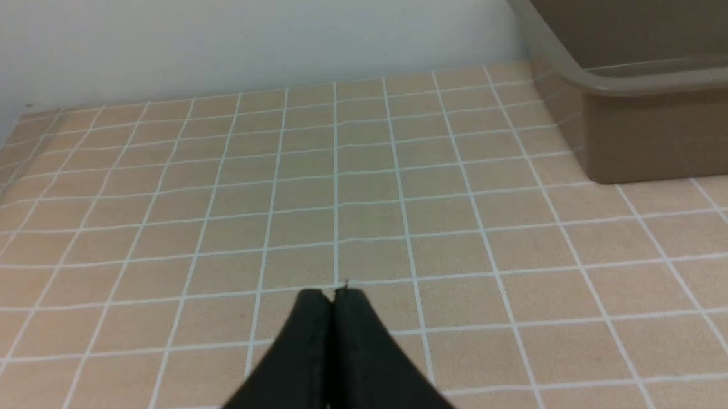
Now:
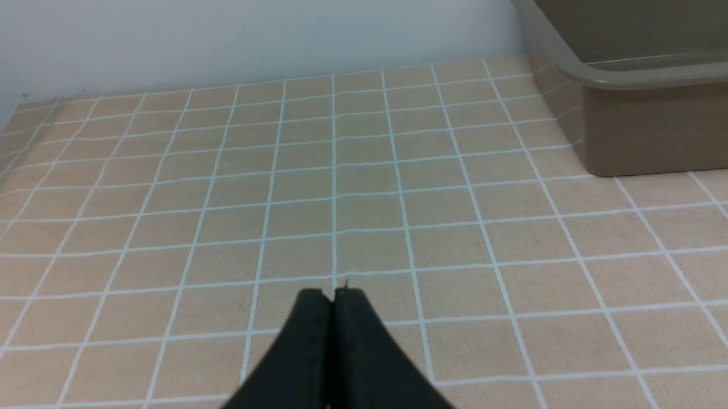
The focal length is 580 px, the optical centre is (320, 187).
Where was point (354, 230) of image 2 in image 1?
[355, 239]
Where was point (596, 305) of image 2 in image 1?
[598, 313]
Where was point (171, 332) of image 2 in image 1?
[173, 343]
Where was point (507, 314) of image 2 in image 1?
[509, 323]
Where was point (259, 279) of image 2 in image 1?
[261, 289]
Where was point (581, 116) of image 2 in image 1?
[581, 124]
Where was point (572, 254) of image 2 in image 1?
[573, 262]
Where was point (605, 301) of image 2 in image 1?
[607, 309]
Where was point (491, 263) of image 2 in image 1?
[492, 271]
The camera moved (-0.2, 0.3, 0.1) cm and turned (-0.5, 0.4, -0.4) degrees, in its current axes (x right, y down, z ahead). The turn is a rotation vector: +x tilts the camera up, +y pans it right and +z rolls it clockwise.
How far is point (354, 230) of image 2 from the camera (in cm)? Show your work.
Match in image 1: (355, 239)
Lens distortion: small
Without the rotation = (355, 239) rotated by (0.5, -0.4, 0.4) degrees = (351, 234)
Parallax in y = 234 - 230 = 4 px, too small to triangulate
Depth by eye ≈ 38.2 cm
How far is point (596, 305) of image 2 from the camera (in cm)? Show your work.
Match in image 1: (598, 313)
Lens distortion: small
Without the rotation = (598, 313) rotated by (0.5, -0.4, 0.4) degrees = (592, 309)
Parallax in x = 592 - 596 = -4 px, too small to triangulate
Depth by eye ≈ 31.0 cm
